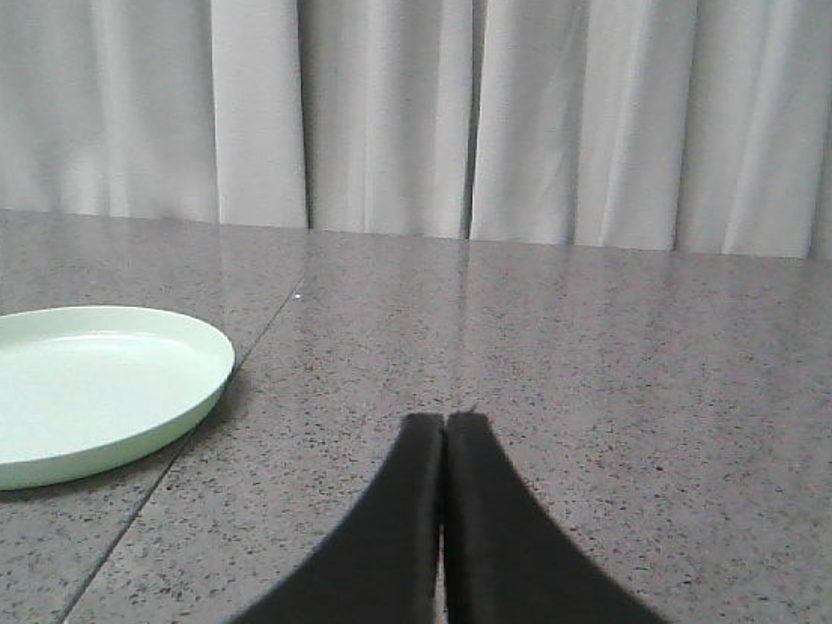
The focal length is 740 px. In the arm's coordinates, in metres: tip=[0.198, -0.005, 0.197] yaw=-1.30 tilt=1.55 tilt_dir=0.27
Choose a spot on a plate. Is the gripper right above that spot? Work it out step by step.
Plate: at (78, 391)
Going straight down, the gripper lands: below the picture
Offset right in the picture ≈ -0.189 m
Offset up in the picture ≈ 0.256 m
Picture right, in the arm's axes = (cos(yaw), sin(yaw)) = (cos(-1.30), sin(-1.30)) = (0.267, -0.964)
Picture up, in the arm's axes = (-sin(yaw), cos(yaw)) = (0.964, 0.267)
Move = offset right × picture right + offset up × picture up = -0.189 × (0.267, -0.964) + 0.256 × (0.964, 0.267) = (0.196, 0.251) m
Goal = tip + move = (0.198, -0.005) + (0.196, 0.251) = (0.394, 0.246) m
Length of the move = √(0.196² + 0.251²) = 0.318 m
Lined up (within 0.02 m)? 0.318 ≥ 0.02, so no
